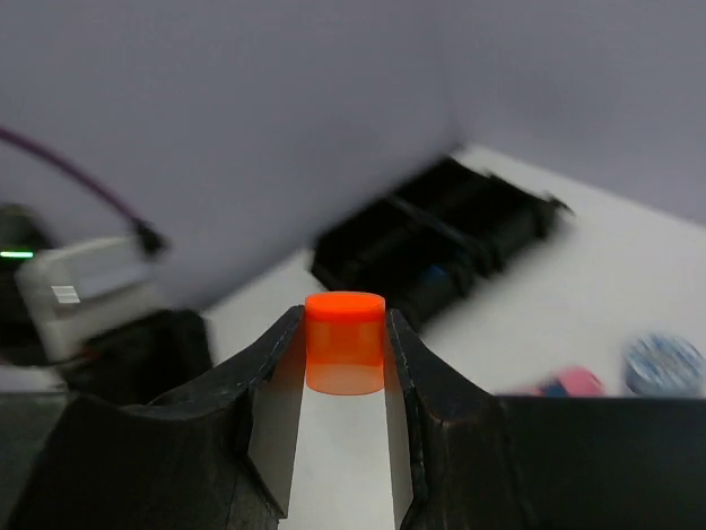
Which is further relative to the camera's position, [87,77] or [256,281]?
[256,281]

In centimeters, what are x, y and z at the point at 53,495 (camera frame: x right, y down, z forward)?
(-2.2, 1.7, 3.2)

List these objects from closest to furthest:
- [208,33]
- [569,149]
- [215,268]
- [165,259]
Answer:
[208,33] < [569,149] < [165,259] < [215,268]

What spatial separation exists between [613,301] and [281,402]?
0.57 m

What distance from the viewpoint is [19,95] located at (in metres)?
0.58

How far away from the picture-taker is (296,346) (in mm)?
118

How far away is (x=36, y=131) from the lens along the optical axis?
608 millimetres

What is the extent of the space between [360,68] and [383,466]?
2.157 feet

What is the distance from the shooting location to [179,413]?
63mm

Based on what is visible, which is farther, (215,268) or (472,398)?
(215,268)

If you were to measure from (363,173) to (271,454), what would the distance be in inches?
33.27

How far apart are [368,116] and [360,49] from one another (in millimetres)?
121

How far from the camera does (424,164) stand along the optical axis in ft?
3.18

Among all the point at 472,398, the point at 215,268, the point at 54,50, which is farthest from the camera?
the point at 215,268

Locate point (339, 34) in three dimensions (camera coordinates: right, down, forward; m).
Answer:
(-0.023, -0.396, 0.755)

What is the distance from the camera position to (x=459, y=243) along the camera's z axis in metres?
0.62

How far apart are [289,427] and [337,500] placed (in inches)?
17.27

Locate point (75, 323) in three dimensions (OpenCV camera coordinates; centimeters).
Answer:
(-14.3, 3.0, 22.9)

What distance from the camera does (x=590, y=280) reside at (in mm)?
591

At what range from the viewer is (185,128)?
27.55 inches

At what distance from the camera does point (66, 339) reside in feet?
0.74

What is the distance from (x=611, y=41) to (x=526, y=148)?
26.4 cm
